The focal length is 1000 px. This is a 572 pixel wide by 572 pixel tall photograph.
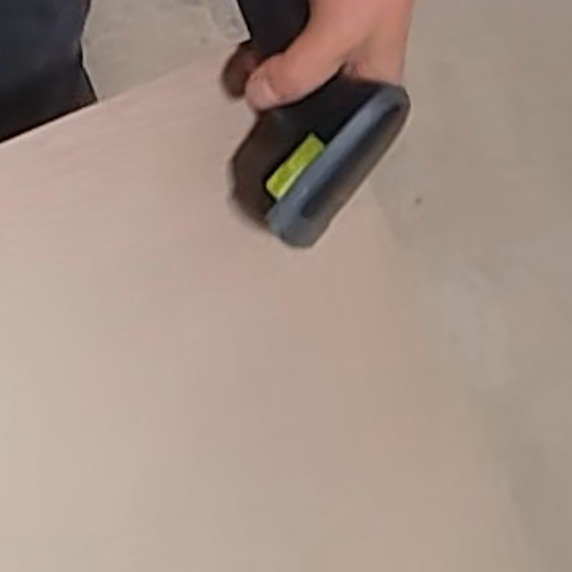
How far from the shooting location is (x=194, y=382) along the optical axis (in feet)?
1.739

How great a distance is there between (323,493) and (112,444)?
4.57 inches

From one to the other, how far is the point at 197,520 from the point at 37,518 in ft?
0.269

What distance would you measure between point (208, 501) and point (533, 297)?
84.9 cm

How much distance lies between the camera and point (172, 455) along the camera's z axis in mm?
525

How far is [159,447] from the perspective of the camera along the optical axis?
0.524 m

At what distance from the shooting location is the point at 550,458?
46.38 inches

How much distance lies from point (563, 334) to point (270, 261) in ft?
2.696

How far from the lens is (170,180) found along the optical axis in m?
0.524

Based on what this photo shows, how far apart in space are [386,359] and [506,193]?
897 millimetres

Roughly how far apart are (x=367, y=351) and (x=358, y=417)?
0.115ft

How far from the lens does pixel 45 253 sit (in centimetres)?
50.3

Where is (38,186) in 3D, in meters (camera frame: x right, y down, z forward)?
(-0.126, -0.050, 0.500)

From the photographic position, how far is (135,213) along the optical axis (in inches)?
20.44

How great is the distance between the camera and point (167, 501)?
524 millimetres

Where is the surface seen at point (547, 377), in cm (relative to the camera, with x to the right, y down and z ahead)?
(31.0, 10.6, 123.5)

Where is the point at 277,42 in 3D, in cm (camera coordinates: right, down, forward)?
(-0.4, -12.7, 51.3)

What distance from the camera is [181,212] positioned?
527mm
